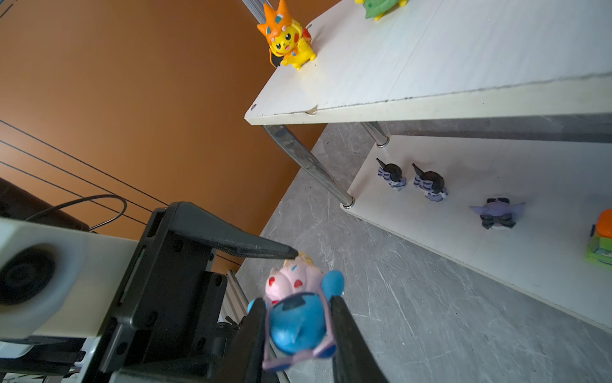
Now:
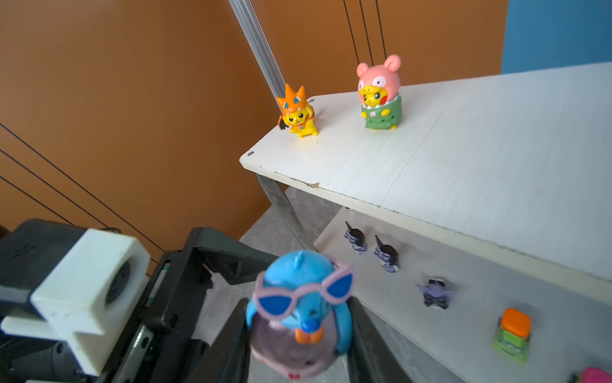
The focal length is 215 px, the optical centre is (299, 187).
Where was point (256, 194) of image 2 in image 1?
[285, 161]
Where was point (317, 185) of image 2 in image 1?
[316, 108]
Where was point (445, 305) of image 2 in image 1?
[511, 223]
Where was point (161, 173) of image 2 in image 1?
[191, 158]
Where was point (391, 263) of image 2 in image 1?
[436, 191]
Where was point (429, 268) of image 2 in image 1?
[487, 188]
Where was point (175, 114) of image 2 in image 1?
[187, 97]
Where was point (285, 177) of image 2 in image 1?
[284, 115]
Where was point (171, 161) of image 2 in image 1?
[196, 144]
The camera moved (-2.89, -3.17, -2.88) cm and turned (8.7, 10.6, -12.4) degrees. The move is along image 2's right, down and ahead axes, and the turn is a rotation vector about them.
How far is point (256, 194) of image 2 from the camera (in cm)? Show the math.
Same point in image 1: (285, 161)
Lens distortion: small
With the camera's turn undone = (285, 161) rotated by (-8.7, -10.6, 12.4) degrees = (247, 187)
Disparity in x = 247 - 256 = -9 px, too small to triangulate
Estimated depth ≈ 83.2 cm
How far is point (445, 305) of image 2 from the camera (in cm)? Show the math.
Same point in image 1: (511, 223)
Lens distortion: small, but non-square pixels can throw off triangulation
Estimated depth ≈ 31.4 cm
